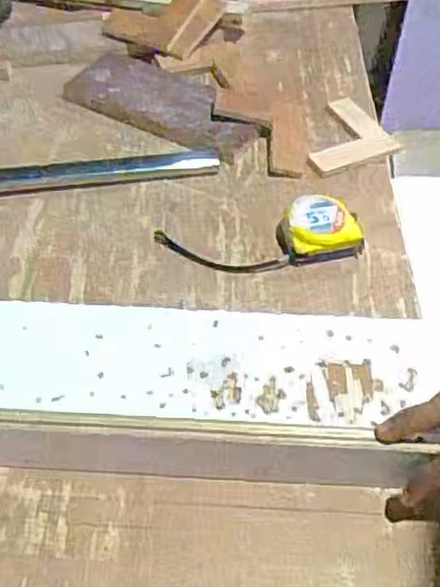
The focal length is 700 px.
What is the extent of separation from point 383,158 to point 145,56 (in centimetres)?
32.1

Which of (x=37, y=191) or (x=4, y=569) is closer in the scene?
(x=4, y=569)

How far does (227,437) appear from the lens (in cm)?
48.1

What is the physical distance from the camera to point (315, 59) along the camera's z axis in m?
0.902

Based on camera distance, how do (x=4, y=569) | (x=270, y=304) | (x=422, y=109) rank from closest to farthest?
(x=4, y=569) → (x=270, y=304) → (x=422, y=109)

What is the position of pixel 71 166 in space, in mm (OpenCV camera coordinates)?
(-156, -134, 717)

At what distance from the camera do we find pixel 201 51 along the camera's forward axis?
86.1cm

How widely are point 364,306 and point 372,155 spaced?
0.704ft

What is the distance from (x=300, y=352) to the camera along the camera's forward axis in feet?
1.879

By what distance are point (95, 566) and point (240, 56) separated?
0.637 meters

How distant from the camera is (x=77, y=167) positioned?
717 mm

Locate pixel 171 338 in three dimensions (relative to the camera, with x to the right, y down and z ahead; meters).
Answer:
(-0.040, 0.036, 0.574)

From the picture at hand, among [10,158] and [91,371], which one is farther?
[10,158]

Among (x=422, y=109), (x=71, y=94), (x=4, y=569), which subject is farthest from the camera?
(x=422, y=109)

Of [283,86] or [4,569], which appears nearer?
[4,569]

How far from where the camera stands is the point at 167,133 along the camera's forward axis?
30.08 inches

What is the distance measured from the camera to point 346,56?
0.921 meters

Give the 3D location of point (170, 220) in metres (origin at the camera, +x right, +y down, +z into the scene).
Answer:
(-0.049, -0.073, 0.684)

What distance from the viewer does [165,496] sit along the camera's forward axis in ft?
1.666

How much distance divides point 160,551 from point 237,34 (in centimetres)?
66.4

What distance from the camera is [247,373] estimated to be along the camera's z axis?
1.826 feet

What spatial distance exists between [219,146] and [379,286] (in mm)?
240

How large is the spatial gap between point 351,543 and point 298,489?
50mm
